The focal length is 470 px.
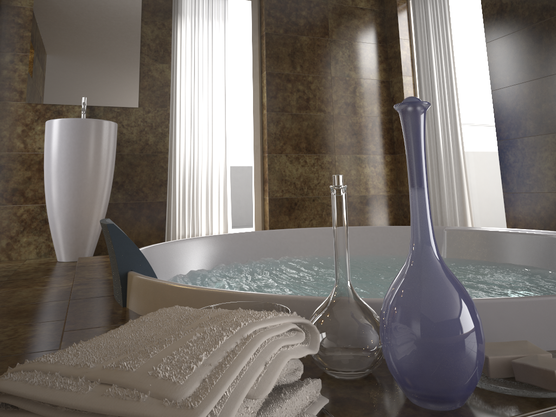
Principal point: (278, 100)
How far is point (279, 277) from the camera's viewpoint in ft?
5.87

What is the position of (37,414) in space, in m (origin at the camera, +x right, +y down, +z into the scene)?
(-0.23, 0.30, 0.44)

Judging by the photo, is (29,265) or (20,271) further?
(29,265)

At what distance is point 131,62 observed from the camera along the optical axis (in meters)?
3.65

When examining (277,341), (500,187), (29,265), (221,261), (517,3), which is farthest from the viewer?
(500,187)

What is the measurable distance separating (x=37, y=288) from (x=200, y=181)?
1.61 metres

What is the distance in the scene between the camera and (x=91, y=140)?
3036 millimetres

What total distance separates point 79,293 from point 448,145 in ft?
9.81

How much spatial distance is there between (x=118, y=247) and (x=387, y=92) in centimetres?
361

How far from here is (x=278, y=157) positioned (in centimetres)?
395

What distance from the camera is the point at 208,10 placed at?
394 centimetres

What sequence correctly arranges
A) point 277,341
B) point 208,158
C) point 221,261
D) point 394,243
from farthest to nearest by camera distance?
point 208,158, point 394,243, point 221,261, point 277,341

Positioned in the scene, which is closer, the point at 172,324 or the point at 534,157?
the point at 172,324

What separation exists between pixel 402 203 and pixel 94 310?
349cm

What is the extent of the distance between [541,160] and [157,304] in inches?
106

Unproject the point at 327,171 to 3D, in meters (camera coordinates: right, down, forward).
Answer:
(0.43, 0.62, 4.09)

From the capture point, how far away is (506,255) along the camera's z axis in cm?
204

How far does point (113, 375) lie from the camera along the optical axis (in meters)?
0.45

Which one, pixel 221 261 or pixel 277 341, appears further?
pixel 221 261

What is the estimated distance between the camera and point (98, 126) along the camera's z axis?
3078 millimetres

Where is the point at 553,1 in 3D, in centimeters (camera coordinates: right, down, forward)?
(172, -62, 292)

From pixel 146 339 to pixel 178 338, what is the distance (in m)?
0.09

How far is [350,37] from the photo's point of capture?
4.44 meters
